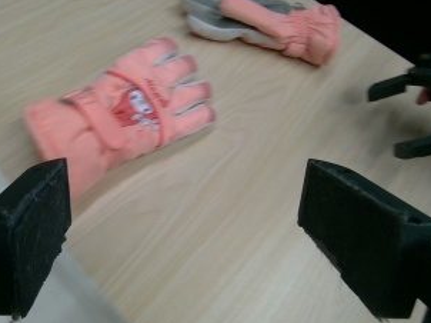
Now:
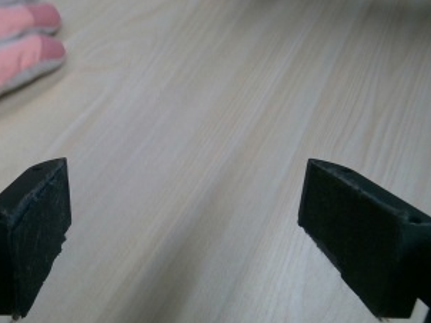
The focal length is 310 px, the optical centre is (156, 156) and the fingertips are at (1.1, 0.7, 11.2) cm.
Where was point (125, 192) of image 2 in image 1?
[245, 212]
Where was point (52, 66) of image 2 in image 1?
[209, 125]
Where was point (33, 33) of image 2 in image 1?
[203, 103]
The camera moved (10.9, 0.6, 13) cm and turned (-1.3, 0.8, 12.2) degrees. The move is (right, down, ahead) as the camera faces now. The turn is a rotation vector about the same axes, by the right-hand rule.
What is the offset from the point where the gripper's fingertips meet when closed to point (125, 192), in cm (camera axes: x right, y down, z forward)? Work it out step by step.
In image 1: (245, 212)
Lens distortion: small
Without the rotation = (245, 212) rotated by (1.3, -0.8, -12.2) degrees = (249, 185)
Parallax in x = 249 − 125 = 124 px
Pixels from centre = 249 − 156 = 93 px
Depth = (focal length × move right − pixels from centre × move ahead) ÷ parallax = (310 × 10.9 − 93 × 13) ÷ 124 = (3379 − 1209) ÷ 124 = 2170 ÷ 124 = 17.5 cm
Right of the camera = (x − centre x) × depth ÷ focal length = (125 − 156) × 17.5 ÷ 310 = -1.8 cm
Down from the camera = (y − centre y) × depth ÷ focal length = (192 − 156) × 17.5 ÷ 310 = 2.0 cm
From the fingertips = (right, down, depth) − fingertips = (-1.8, 2.0, 17.5) − (1.1, 0.7, 11.2) = (-2.9, 1.3, 6.3) cm
Between the fingers? no
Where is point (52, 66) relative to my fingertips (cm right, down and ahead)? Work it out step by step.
In image 1: (209, 125)
Lens distortion: small
Without the rotation = (209, 125) rotated by (1.3, -0.8, -12.2) degrees = (196, 108)
Parallax in x = 196 − 52 = 144 px
Pixels from centre = 196 − 156 = 40 px
Depth = (focal length × move right − pixels from centre × move ahead) ÷ parallax = (310 × 10.9 − 40 × 13) ÷ 144 = (3379 − 520) ÷ 144 = 2859 ÷ 144 = 19.9 cm
Right of the camera = (x − centre x) × depth ÷ focal length = (52 − 156) × 19.9 ÷ 310 = -6.7 cm
Down from the camera = (y − centre y) × depth ÷ focal length = (66 − 156) × 19.9 ÷ 310 = -5.8 cm
From the fingertips = (right, down, depth) − fingertips = (-6.7, -5.8, 19.9) − (1.1, 0.7, 11.2) = (-7.8, -6.5, 8.7) cm
Between the fingers? no
